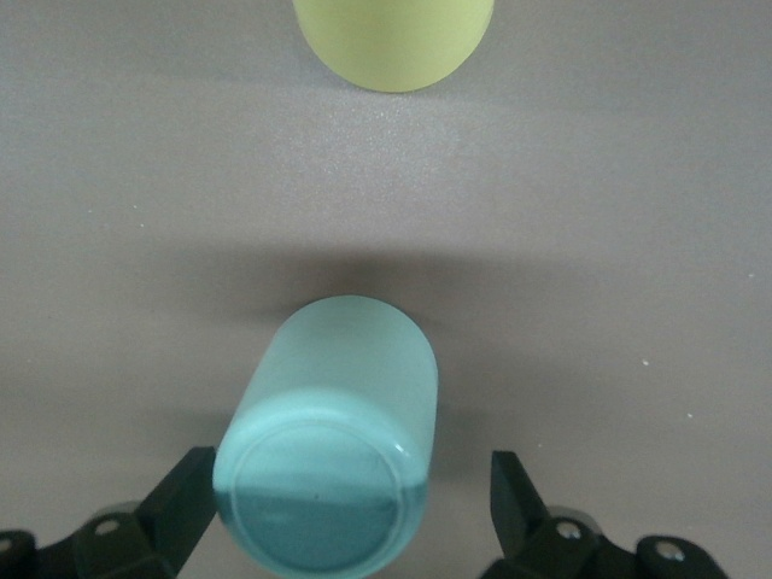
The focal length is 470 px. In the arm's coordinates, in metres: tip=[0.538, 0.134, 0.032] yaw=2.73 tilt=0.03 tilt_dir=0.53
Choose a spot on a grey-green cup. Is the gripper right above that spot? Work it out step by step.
Grey-green cup: at (332, 452)
Where the gripper would land: (358, 461)
Error right in the picture ≈ -0.002 m
Error up in the picture ≈ 0.027 m
Picture right, in the arm's axes = (cos(yaw), sin(yaw)) = (cos(2.73), sin(2.73)) = (-0.916, 0.400)
Picture up, in the arm's axes = (-sin(yaw), cos(yaw)) = (-0.400, -0.916)
Move = error right × picture right + error up × picture up = -0.002 × (-0.916, 0.400) + 0.027 × (-0.400, -0.916) = (-0.009, -0.026) m
Target = tip + move = (0.538, 0.134) + (-0.009, -0.026) = (0.529, 0.108) m
Length of the move = √((-0.009)² + (-0.026)²) = 0.028 m
Lined up (within 0.02 m)? 0.028 ≥ 0.02, so no
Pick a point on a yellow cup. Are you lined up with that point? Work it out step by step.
Yellow cup: at (392, 42)
Where the gripper would land: (358, 461)
Error right in the picture ≈ 0.014 m
Error up in the picture ≈ 0.136 m
Picture right, in the arm's axes = (cos(yaw), sin(yaw)) = (cos(2.73), sin(2.73)) = (-0.916, 0.400)
Picture up, in the arm's axes = (-sin(yaw), cos(yaw)) = (-0.400, -0.916)
Move = error right × picture right + error up × picture up = 0.014 × (-0.916, 0.400) + 0.136 × (-0.400, -0.916) = (-0.067, -0.119) m
Target = tip + move = (0.538, 0.134) + (-0.067, -0.119) = (0.471, 0.015) m
Length of the move = √((-0.067)² + (-0.119)²) = 0.137 m
Lined up (within 0.02 m)? 0.137 ≥ 0.02, so no
